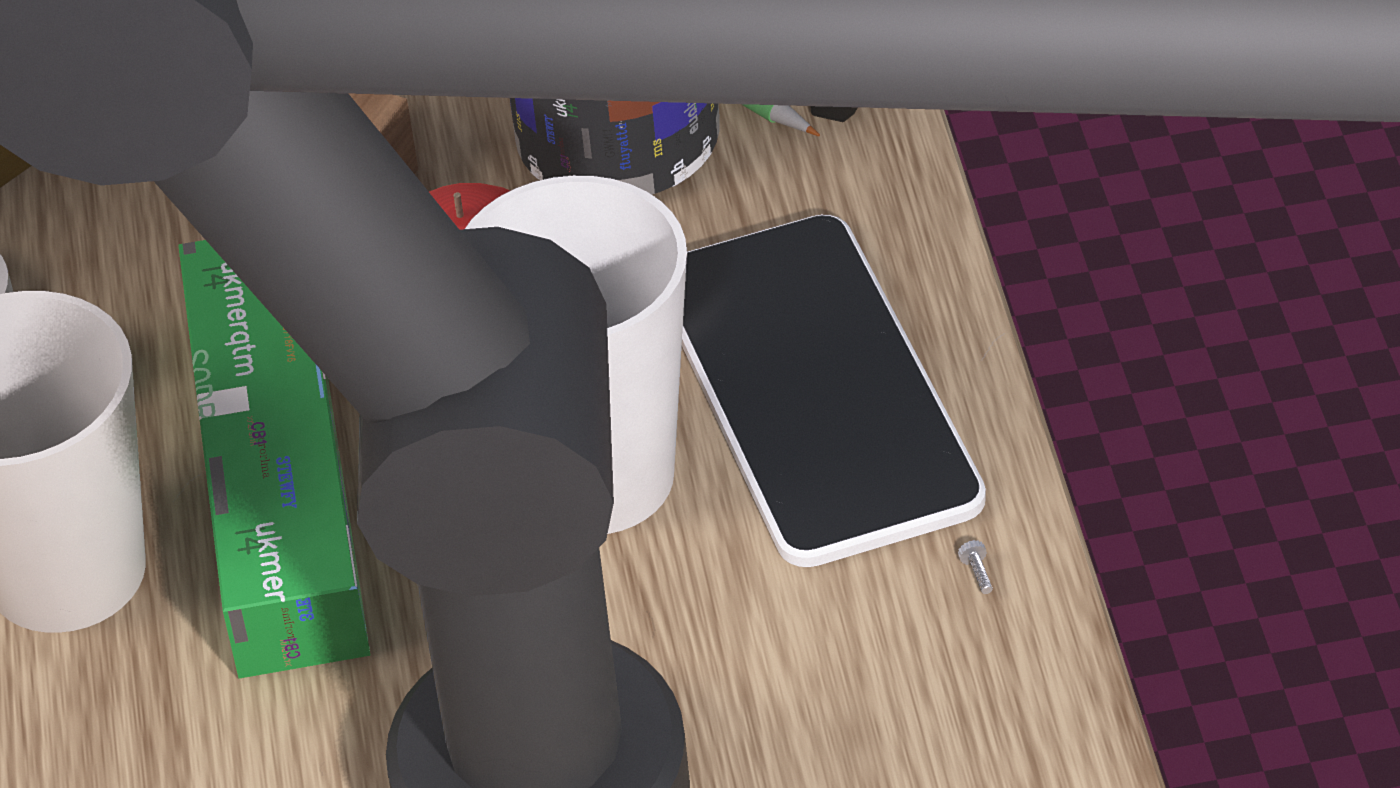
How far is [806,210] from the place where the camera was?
1494 mm

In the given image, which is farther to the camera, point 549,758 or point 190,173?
point 549,758

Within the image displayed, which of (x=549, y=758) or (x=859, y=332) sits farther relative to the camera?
(x=859, y=332)

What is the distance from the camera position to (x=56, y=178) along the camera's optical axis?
5.027 ft

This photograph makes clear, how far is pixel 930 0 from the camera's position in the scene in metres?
1.019

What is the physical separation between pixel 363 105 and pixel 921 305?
8.81 inches

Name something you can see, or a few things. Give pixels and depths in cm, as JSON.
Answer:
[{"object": "box", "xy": [270, 480], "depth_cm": 136.8}, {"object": "bolt", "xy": [974, 559], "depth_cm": 136.4}]

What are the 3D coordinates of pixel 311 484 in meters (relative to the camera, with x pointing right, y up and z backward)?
(-0.133, -0.031, -1.365)

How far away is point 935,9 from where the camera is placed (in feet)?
3.345

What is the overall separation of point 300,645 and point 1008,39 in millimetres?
429

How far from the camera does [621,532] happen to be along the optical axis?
1391 mm

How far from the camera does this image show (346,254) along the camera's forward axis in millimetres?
1088

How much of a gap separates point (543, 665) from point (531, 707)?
0.064ft

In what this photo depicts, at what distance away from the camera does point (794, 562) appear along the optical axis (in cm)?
137.3

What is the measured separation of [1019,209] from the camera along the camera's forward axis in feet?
8.724

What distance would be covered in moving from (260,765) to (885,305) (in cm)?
28.9

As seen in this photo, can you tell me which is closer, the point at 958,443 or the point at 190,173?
the point at 190,173

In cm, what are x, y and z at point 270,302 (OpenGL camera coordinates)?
(-11.9, 2.5, -110.6)
